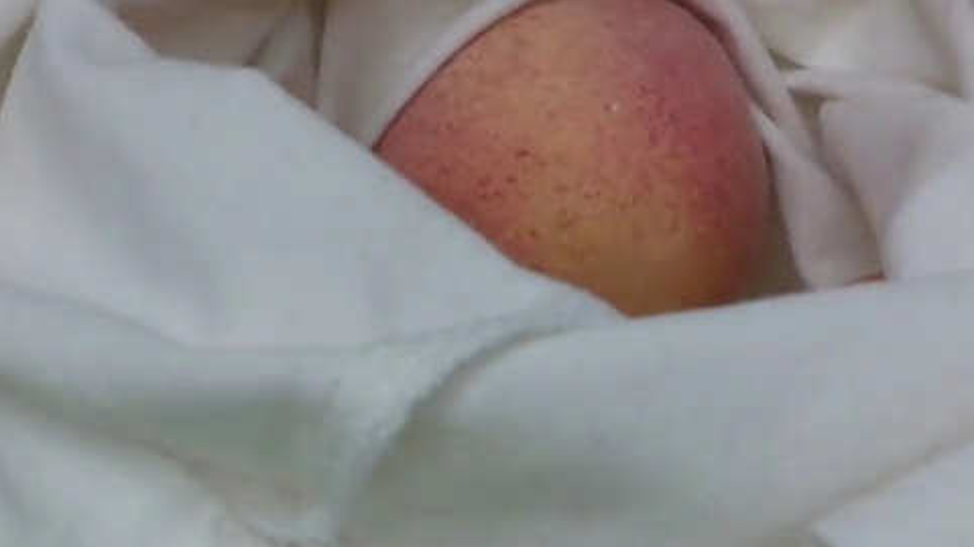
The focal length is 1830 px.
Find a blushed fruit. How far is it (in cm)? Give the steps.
Position in the image: (580, 143)
Edges: (476, 39), (761, 259)
Size in the image = √((761 − 476)² + (259 − 39)²) = 360 px
Real size ≈ 6.4 cm
Depth = focal length × real size / size in the image = 1830 × 6.4 / 360 = 32.5 cm
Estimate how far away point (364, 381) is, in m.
0.186
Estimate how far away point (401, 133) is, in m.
0.327
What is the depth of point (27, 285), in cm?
23.4
